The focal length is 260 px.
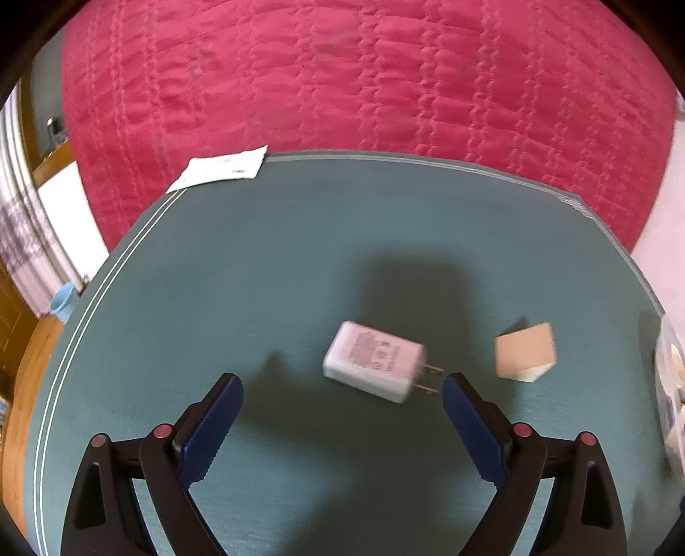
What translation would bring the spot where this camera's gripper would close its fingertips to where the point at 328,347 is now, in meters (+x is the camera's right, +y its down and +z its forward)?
(-0.009, -0.007, 0.021)

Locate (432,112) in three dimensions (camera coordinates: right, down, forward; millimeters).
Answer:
(147, -318, 344)

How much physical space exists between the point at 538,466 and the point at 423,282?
15.2 centimetres

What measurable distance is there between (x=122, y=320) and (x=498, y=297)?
0.987 ft

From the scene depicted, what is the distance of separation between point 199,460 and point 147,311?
157 millimetres

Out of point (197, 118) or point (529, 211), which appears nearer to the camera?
point (529, 211)

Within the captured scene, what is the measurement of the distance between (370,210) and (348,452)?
8.45 inches

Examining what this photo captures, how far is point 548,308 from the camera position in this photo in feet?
0.56

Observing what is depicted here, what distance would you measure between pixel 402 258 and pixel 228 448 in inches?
6.99

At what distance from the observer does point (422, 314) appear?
168 millimetres

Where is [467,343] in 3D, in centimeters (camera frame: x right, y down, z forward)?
(7.7, 2.7, 15.3)

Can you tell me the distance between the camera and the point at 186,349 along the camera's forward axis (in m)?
0.15

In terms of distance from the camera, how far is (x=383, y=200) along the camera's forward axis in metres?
0.27

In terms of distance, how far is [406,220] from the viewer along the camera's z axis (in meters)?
0.24

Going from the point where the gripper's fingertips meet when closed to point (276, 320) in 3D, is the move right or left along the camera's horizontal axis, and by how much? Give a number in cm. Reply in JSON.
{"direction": "left", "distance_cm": 4.3}

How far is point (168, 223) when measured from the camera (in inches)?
9.71

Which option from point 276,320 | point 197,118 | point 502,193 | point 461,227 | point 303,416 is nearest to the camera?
point 303,416

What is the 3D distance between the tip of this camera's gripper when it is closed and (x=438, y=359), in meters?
0.06

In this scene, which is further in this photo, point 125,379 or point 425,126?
point 425,126

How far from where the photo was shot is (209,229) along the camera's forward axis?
0.23 metres

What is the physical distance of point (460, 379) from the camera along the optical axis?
94 millimetres

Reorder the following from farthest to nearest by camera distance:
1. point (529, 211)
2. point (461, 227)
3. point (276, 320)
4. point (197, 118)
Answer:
point (197, 118)
point (529, 211)
point (461, 227)
point (276, 320)

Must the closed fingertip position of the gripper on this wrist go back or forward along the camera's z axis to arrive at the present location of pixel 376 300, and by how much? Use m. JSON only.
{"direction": "forward", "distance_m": 0.045}

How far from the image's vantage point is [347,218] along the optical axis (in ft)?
0.79

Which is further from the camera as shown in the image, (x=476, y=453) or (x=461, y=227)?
(x=461, y=227)

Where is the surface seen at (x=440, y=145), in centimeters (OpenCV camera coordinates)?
(16.8, -27.3, 38.5)

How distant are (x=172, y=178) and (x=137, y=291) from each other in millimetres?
369
